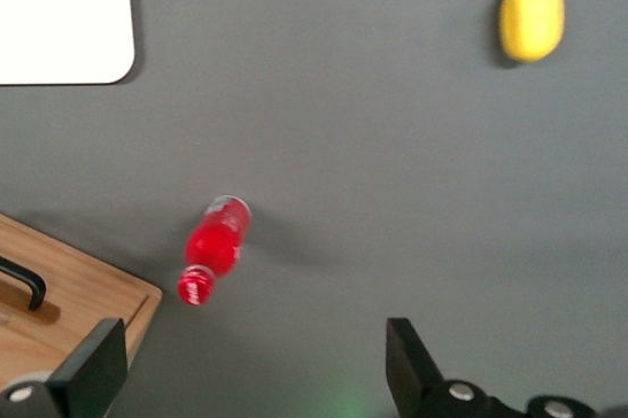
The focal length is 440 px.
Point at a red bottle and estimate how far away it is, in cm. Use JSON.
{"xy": [216, 240], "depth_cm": 41.8}
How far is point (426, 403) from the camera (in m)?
0.092
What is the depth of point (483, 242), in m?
0.541
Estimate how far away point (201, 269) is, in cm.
38.2
